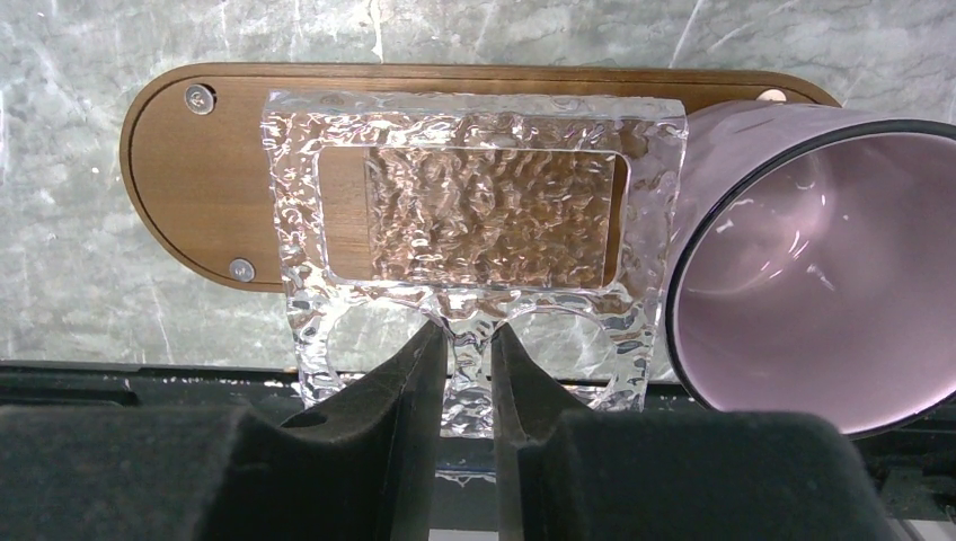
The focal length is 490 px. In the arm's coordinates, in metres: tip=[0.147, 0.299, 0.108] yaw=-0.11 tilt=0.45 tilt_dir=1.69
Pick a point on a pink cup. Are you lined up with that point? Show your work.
Pink cup: pixel (812, 293)
Spot straight below the gripper: (468, 329)
Offset right in the image ≈ 0.122 m
Offset up in the image ≈ -0.005 m, ignoring height (the point only appears above the landing spot because of the viewpoint)
Image right, in the arm's axes = (cos(yaw), sin(yaw)) = (cos(-0.11), sin(-0.11)) = (0.994, -0.110)
Image up, in the arm's axes = (-sin(yaw), cos(yaw)) = (0.110, 0.994)
Move = offset right × image right + offset up × image up = 0.122 × (0.994, -0.110) + (-0.005) × (0.110, 0.994) = (0.121, -0.018) m
Goal = tip + move = (0.147, 0.299) + (0.121, -0.018) = (0.268, 0.281) m
Length of the move = √(0.121² + (-0.018)²) = 0.122 m
Lined up (within 0.02 m)? 0.122 ≥ 0.02, so no
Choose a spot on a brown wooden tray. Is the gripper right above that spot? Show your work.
Brown wooden tray: pixel (170, 169)
Spot straight below the gripper: (468, 329)
Offset right in the image ≈ -0.139 m
Offset up in the image ≈ 0.031 m
Image right, in the arm's axes = (cos(yaw), sin(yaw)) = (cos(-0.11), sin(-0.11)) = (0.994, -0.110)
Image up, in the arm's axes = (-sin(yaw), cos(yaw)) = (0.110, 0.994)
Move = offset right × image right + offset up × image up = -0.139 × (0.994, -0.110) + 0.031 × (0.110, 0.994) = (-0.135, 0.046) m
Goal = tip + move = (0.147, 0.299) + (-0.135, 0.046) = (0.012, 0.345) m
Length of the move = √((-0.135)² + 0.046²) = 0.143 m
Lined up (within 0.02 m)? 0.143 ≥ 0.02, so no
